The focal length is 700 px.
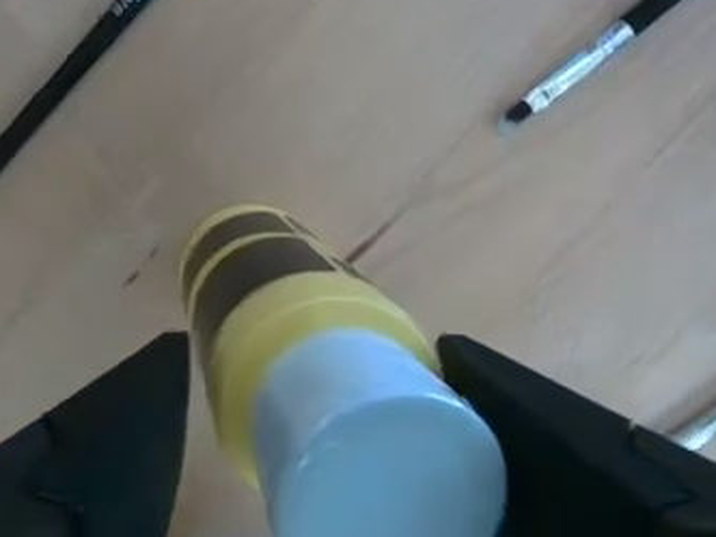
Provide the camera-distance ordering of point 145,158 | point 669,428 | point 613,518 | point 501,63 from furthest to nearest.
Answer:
point 669,428, point 501,63, point 145,158, point 613,518

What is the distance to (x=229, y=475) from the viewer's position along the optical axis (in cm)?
18.1

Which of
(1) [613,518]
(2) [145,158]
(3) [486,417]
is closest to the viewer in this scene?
(1) [613,518]

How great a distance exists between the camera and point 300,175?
0.17m

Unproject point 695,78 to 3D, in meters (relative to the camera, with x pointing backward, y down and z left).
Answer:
(-0.193, -0.049, -0.086)

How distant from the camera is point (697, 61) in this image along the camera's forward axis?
0.630 ft

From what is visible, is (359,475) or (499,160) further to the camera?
(499,160)

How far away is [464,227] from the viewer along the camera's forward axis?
0.602 feet

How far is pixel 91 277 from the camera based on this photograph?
15.6 centimetres

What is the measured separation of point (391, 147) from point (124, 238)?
2.66 inches

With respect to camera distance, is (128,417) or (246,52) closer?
(128,417)

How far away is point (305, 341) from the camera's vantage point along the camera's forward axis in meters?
0.09

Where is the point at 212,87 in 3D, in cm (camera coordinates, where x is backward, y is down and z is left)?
(-15.4, -4.1, 3.3)

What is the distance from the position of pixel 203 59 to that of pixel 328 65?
0.03 m

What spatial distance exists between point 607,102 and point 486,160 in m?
0.04

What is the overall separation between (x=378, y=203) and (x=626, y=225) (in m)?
0.07

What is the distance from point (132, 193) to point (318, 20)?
58 mm

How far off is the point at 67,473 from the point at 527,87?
0.15 meters

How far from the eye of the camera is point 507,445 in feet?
0.28

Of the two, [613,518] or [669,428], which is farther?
[669,428]

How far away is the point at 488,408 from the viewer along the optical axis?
8.8 centimetres

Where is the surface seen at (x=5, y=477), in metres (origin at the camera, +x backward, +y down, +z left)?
(-0.058, 0.019, 0.031)

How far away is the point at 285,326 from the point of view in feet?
0.31
